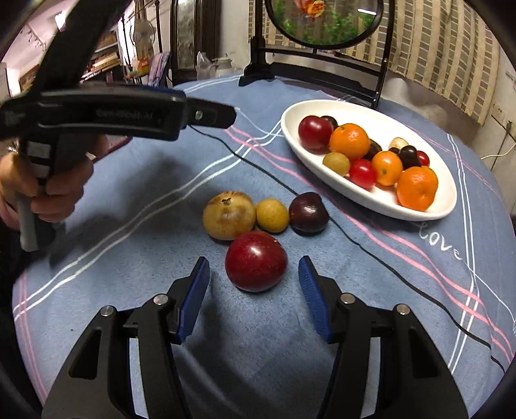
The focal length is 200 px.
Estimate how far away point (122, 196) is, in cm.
18.3
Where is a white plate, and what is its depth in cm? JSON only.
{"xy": [371, 197], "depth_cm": 13.4}
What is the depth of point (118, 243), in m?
0.145
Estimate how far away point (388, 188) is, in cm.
18.3
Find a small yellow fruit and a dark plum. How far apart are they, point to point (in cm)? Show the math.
Small yellow fruit: pixel (272, 214), depth ≈ 14.7 cm
Dark plum: pixel (308, 213), depth ≈ 14.5 cm
Gap in the image plane ≈ 2.7 cm
Depth gap = 14.7 - 14.5 = 0.2 cm
Total distance = √(gap in the image plane² + depth gap²) = √(2.7² + 0.2²) = 2.7 cm
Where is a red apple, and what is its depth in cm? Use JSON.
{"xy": [255, 260], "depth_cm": 10.8}
